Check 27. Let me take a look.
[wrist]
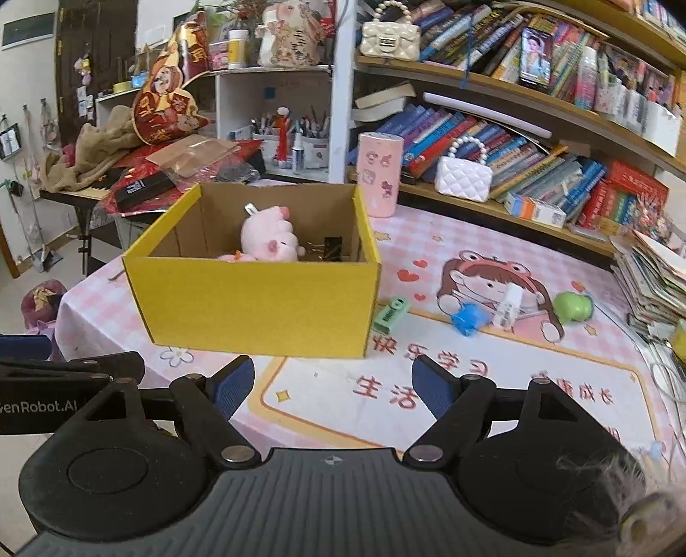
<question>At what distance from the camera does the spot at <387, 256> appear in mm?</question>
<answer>528 mm</answer>
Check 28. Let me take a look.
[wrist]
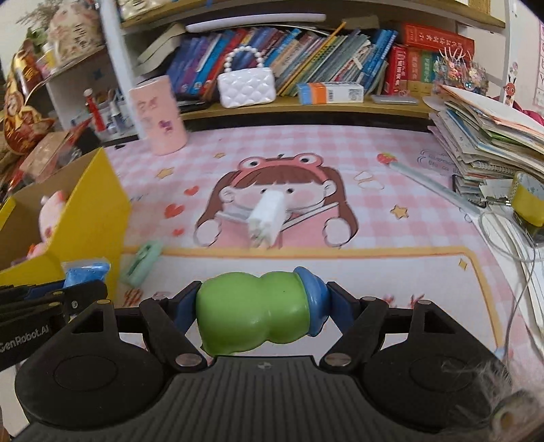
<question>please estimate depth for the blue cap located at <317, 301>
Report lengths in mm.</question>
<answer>116 mm</answer>
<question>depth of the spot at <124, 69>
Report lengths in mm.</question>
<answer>485 mm</answer>
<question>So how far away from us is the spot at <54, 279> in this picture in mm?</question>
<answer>176 mm</answer>
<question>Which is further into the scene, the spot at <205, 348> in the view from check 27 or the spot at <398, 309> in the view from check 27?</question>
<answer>the spot at <398, 309> in the view from check 27</answer>
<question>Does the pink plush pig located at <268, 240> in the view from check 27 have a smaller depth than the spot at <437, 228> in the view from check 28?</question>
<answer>no</answer>
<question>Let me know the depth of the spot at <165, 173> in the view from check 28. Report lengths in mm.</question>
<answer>466 mm</answer>
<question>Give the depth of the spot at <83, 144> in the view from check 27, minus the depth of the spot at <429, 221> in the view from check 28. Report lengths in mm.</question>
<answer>480 mm</answer>
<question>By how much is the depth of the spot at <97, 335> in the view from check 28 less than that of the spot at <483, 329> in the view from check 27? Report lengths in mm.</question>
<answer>332 mm</answer>
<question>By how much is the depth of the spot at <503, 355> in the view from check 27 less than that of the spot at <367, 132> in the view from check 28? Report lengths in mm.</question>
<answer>140 mm</answer>
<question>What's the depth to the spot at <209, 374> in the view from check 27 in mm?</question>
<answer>311 mm</answer>
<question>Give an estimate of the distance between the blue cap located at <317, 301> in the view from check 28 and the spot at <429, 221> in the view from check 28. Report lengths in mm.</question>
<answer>273 mm</answer>
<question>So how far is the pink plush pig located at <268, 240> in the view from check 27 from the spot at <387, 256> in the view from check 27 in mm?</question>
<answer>212 mm</answer>
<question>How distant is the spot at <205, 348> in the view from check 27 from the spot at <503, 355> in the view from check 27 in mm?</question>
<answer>356 mm</answer>
